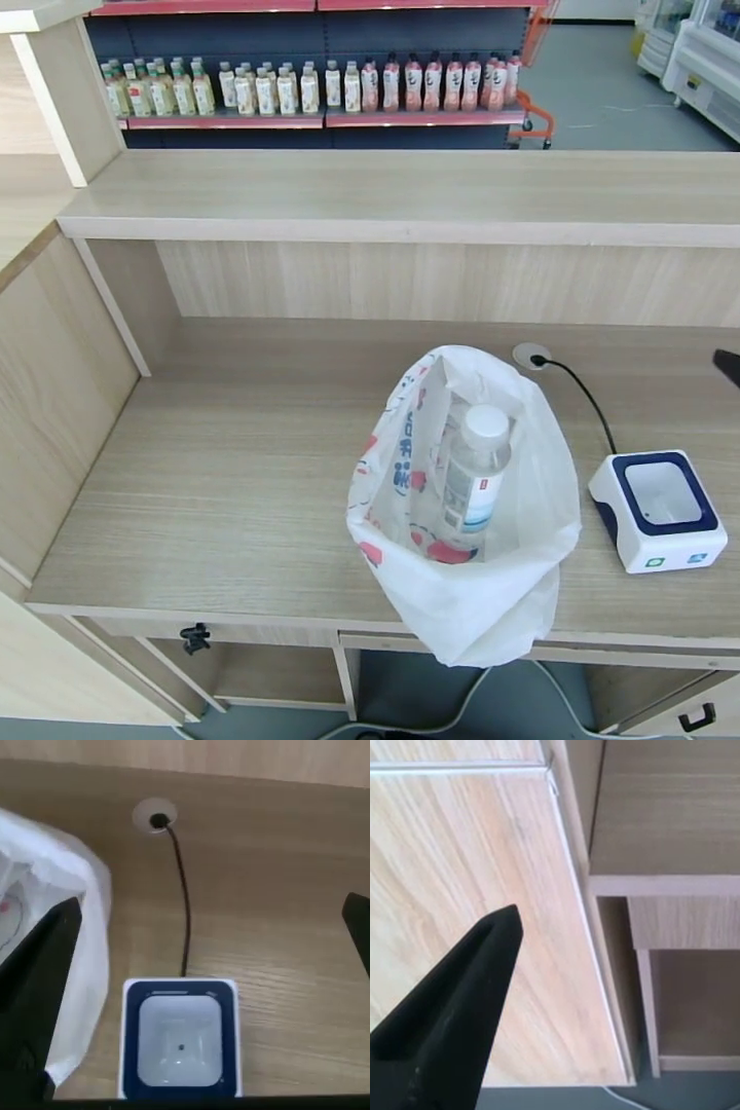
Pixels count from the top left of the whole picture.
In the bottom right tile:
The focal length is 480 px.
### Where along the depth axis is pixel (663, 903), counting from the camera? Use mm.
~454 mm

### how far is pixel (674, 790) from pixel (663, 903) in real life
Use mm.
~111 mm

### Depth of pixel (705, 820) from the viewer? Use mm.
~431 mm

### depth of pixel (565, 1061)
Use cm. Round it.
~86 cm

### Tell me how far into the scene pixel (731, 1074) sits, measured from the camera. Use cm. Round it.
~97 cm

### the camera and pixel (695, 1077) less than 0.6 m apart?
no

